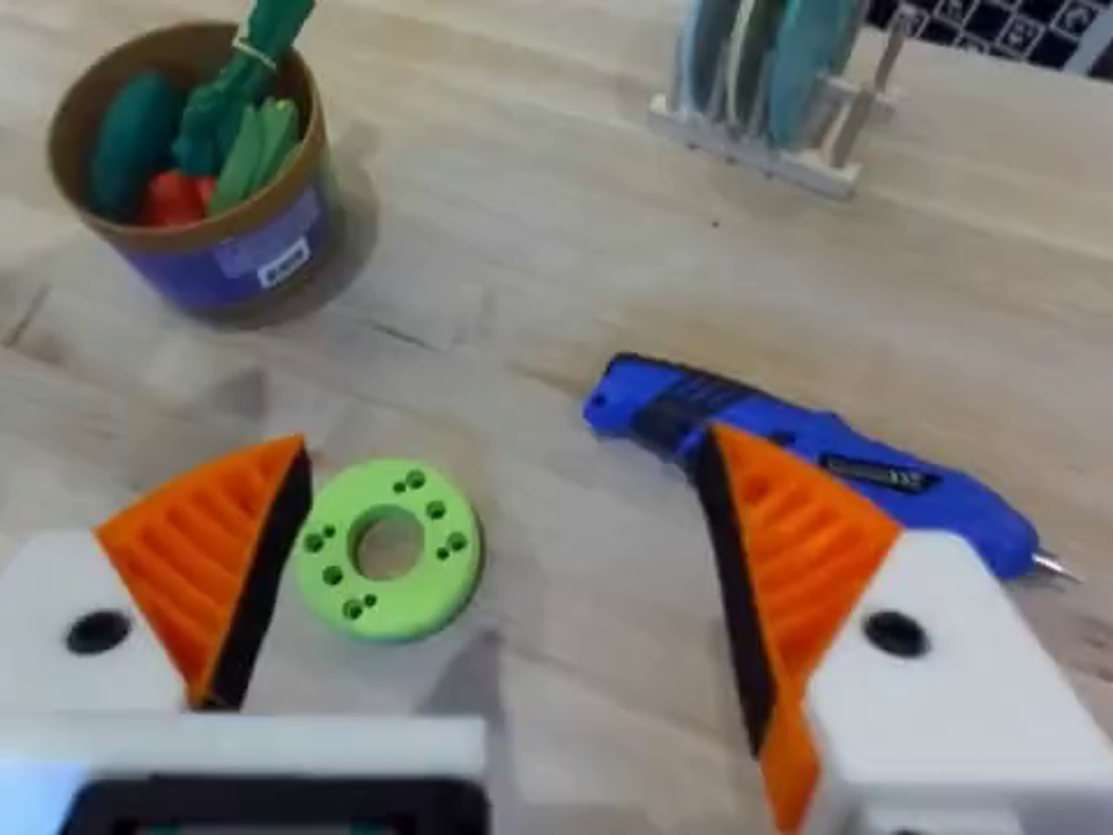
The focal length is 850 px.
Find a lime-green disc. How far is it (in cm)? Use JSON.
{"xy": [402, 606], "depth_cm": 39.1}
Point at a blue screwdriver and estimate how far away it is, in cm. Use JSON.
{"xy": [655, 404], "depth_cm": 40.7}
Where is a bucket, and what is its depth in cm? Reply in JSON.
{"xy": [233, 263], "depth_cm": 42.4}
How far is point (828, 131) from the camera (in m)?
0.49
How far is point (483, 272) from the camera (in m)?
0.49
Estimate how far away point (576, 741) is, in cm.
38.0
